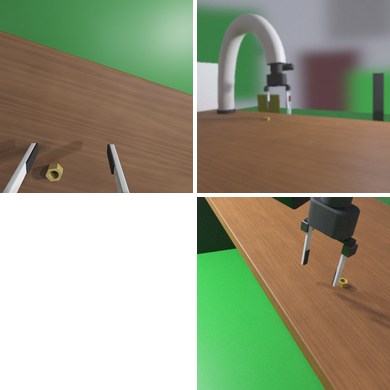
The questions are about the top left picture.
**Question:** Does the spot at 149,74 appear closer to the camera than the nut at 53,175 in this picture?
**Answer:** no

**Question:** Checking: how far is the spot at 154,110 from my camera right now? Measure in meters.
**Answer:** I'd say 0.220 m.

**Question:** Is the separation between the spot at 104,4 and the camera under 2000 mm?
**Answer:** yes

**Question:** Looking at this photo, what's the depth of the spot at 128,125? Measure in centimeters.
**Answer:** 22.3 cm, roughly.

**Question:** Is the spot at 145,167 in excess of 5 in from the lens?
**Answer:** yes

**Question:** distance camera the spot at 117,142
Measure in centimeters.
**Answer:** It's about 22.8 cm away.

